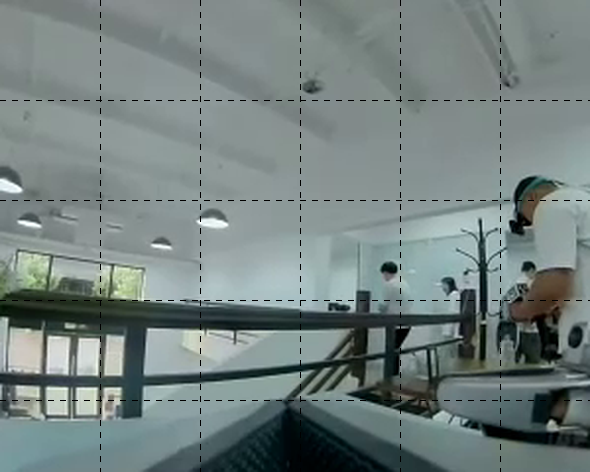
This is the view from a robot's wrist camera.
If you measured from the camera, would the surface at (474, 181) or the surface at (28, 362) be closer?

surface at (474, 181)

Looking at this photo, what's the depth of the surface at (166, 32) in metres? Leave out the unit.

2.75

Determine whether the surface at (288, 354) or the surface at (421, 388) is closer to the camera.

surface at (421, 388)

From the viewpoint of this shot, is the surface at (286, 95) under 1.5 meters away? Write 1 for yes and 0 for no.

0

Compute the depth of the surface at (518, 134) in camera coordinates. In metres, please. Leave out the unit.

2.69

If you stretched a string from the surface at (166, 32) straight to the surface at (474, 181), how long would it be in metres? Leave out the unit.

3.74

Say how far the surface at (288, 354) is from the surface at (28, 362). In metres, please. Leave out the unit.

6.74

